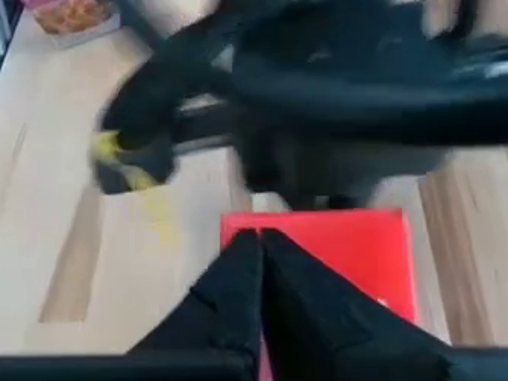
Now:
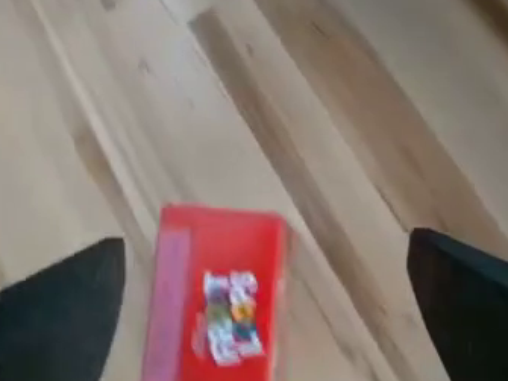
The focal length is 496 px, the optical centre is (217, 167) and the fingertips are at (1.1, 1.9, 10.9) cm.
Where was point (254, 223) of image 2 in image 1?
[369, 218]
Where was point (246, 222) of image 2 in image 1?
[361, 216]
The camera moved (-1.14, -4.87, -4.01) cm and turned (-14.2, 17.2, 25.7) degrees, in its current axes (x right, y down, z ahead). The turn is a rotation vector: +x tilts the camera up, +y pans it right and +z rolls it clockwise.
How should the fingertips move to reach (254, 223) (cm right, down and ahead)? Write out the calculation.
Match in image 1: (369, 218)
Lens distortion: small
With the camera's turn undone = (369, 218) rotated by (14.2, -17.2, -25.7) degrees = (201, 61)
Disparity in y = 61 − 223 = -162 px
Pixels from centre = 61 − 167 = -106 px
Depth = (focal length × move down − pixels from centre × move ahead) ÷ disparity = (496 × (-4.87) − (-106) × (-4.01)) ÷ (-162) = (-2415.52 − 425.06) ÷ (-162) = -2840.58 ÷ (-162) = 17.5 cm
Right of the camera = (x − centre x) × depth ÷ focal length = (254 − 217) × 17.5 ÷ 496 = 1.3 cm
Down from the camera = (y − centre y) × depth ÷ focal length = (223 − 167) × 17.5 ÷ 496 = 2.0 cm
Offset = (right, down, depth) − fingertips = (1.3, 2.0, 17.5) − (1.1, 1.9, 10.9) = (0.2, 0.1, 6.6) cm
Between the fingers? no
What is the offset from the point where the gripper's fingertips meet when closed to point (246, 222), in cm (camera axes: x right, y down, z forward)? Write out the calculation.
Match in image 1: (361, 216)
Lens distortion: small
With the camera's turn undone = (361, 216) rotated by (14.2, -17.2, -25.7) degrees = (193, 63)
Disparity in y = 63 − 222 = -159 px
Pixels from centre = 63 − 167 = -104 px
Depth = (focal length × move down − pixels from centre × move ahead) ÷ disparity = (496 × (-4.87) − (-104) × (-4.01)) ÷ (-159) = (-2415.52 − 417.04) ÷ (-159) = -2832.56 ÷ (-159) = 17.8 cm
Right of the camera = (x − centre x) × depth ÷ focal length = (246 − 217) × 17.8 ÷ 496 = 1.0 cm
Down from the camera = (y − centre y) × depth ÷ focal length = (222 − 167) × 17.8 ÷ 496 = 2.0 cm
Offset = (right, down, depth) − fingertips = (1.0, 2.0, 17.8) − (1.1, 1.9, 10.9) = (-0.1, 0.1, 6.9) cm
Between the fingers? no
